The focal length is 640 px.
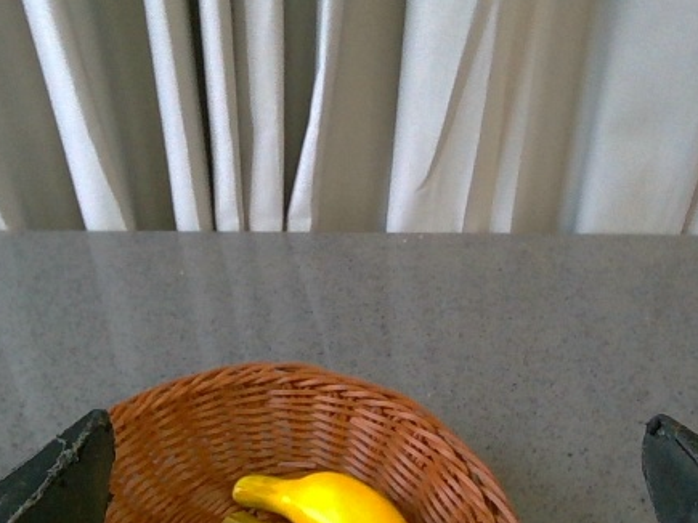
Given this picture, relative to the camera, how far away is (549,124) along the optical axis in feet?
1.957

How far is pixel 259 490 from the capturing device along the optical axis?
32.7cm

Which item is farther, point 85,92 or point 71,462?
point 85,92

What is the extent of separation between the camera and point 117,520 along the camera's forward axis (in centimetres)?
32.4

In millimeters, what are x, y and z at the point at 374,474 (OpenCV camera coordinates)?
(14, 117, 346)

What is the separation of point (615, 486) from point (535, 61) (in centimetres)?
35.1

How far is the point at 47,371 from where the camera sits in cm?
46.5

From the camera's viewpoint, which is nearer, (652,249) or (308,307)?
(308,307)

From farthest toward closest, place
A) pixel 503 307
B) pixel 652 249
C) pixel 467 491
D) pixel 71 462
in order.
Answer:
1. pixel 652 249
2. pixel 503 307
3. pixel 467 491
4. pixel 71 462

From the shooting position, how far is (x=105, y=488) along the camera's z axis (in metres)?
0.093

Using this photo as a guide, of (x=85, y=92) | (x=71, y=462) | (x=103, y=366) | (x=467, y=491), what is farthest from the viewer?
(x=85, y=92)

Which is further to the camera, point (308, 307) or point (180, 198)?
point (180, 198)

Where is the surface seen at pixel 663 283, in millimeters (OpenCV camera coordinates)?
(275, 19, 567)

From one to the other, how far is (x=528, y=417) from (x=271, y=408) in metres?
0.177

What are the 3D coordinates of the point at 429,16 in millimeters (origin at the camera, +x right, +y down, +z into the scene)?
(63, -193, 513)

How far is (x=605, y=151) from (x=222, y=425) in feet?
1.413

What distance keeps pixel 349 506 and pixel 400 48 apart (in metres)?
0.400

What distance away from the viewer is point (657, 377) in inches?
18.12

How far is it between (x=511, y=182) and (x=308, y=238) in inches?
7.93

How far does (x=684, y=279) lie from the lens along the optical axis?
57.2cm

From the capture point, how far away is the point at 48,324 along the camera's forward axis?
20.30 inches

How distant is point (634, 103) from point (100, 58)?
0.476m

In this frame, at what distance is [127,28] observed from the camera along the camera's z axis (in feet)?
1.889
